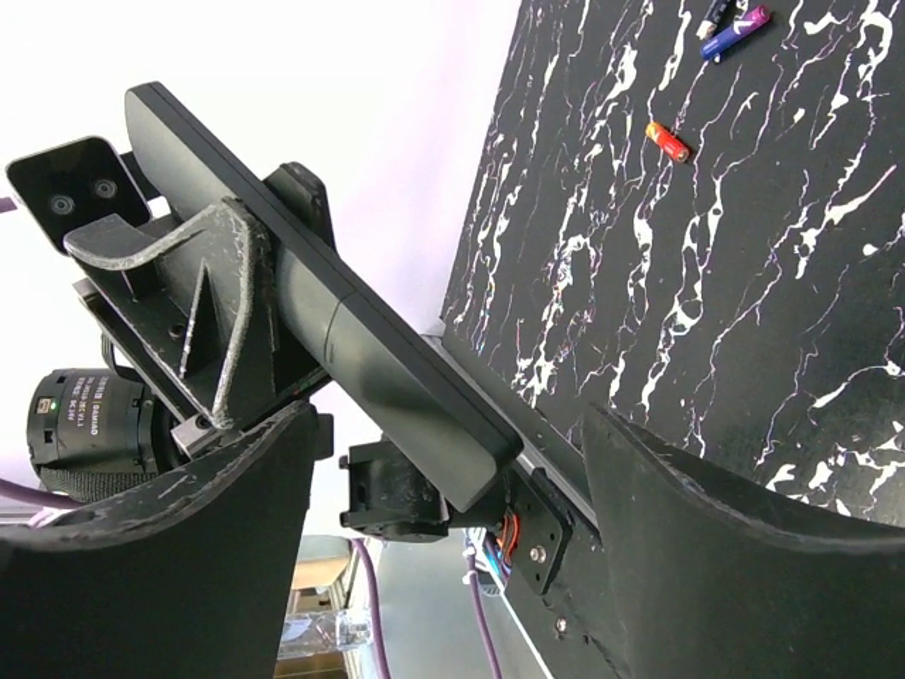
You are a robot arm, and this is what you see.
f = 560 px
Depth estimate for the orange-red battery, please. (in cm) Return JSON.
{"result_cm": 38.5}
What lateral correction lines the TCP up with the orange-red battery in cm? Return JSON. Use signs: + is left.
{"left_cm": -14.3}
